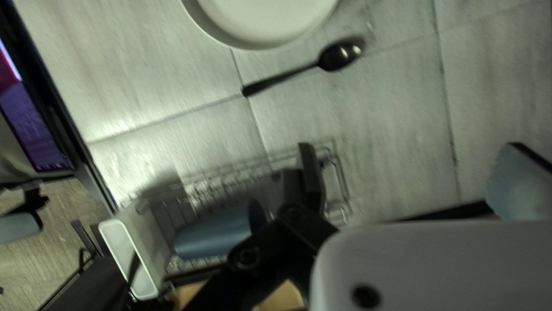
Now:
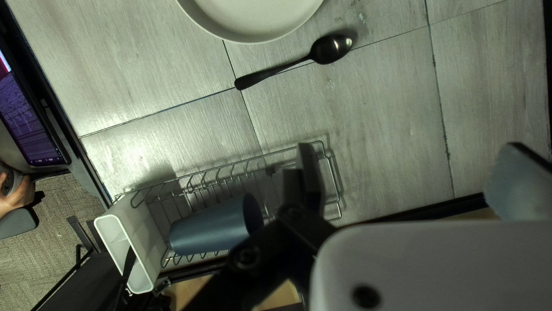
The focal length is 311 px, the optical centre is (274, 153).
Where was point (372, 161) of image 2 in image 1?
[379, 168]
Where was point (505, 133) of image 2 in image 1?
[513, 140]
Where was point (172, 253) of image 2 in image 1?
[177, 258]
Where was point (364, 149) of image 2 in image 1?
[370, 156]
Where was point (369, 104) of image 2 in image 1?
[376, 111]
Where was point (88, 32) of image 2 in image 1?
[97, 40]
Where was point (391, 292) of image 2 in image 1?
on the gripper
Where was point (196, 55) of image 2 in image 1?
[203, 62]
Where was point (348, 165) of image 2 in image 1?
[355, 172]
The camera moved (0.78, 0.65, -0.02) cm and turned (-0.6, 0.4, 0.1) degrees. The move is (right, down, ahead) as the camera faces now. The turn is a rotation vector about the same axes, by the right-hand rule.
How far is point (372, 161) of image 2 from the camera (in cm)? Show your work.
Match in image 1: (379, 168)
Lens distortion: small
With the camera's turn undone = (379, 168) rotated by (0.6, -0.4, -0.1) degrees = (377, 165)
Disparity in x = 377 - 372 = 5 px, too small to triangulate
Estimated depth ≈ 54.0 cm
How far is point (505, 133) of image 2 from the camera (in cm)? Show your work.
Match in image 1: (513, 140)
Lens distortion: small
With the camera's turn undone = (513, 140) rotated by (0.6, -0.4, -0.1) degrees = (510, 136)
Disparity in x = 510 - 505 = 5 px, too small to triangulate
Estimated depth ≈ 51.2 cm
